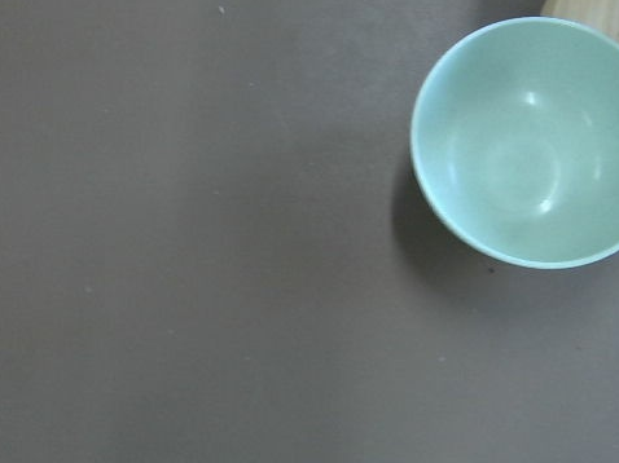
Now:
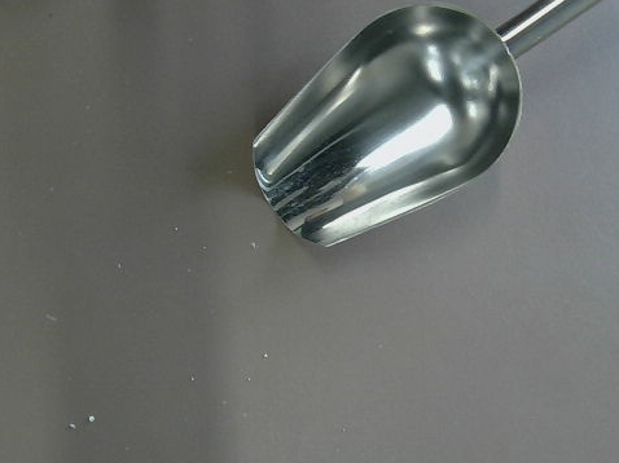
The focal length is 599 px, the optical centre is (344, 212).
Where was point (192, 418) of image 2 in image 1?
out of view
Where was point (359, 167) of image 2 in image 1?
out of view
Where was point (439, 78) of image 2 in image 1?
out of view
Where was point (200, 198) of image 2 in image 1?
out of view
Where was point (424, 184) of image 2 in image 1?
out of view
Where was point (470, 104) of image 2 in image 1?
out of view
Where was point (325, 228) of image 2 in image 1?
out of view
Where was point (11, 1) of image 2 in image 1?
[543, 330]
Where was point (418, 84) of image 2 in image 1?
out of view
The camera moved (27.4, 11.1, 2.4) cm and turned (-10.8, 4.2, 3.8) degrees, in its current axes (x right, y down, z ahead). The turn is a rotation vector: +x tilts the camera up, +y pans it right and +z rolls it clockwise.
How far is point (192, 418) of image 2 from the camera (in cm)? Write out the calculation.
Match in image 1: out of view, so can't triangulate
Depth by eye ≈ 33.4 cm
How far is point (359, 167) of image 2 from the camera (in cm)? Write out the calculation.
Match in image 1: out of view, so can't triangulate
Depth by eye ≈ 31.6 cm
